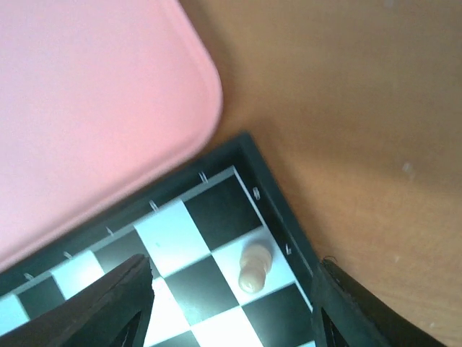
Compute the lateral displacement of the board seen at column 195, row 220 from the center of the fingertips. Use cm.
Roughly 2.1 cm left for the board seen at column 195, row 220.

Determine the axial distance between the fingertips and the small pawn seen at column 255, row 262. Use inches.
1.1 in along the approach axis.

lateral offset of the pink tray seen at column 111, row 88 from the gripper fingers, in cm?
Close to 7.3 cm left.

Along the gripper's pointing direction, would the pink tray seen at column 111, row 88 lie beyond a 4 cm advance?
Yes.

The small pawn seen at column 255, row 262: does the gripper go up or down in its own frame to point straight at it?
To aim directly at the small pawn seen at column 255, row 262, the end effector must shift, in its own frame, down.

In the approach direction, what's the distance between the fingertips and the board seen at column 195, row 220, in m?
Still 0.051 m.

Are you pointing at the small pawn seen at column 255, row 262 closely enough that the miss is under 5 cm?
Yes.

